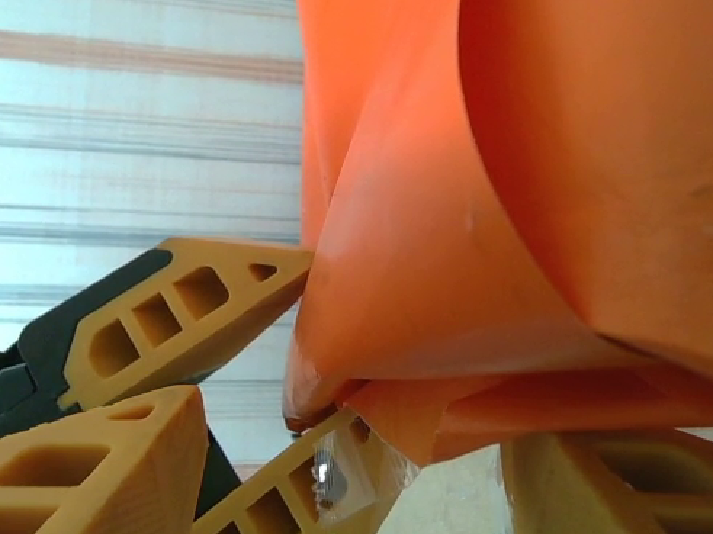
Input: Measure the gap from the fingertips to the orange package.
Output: Around 6.5 centimetres.
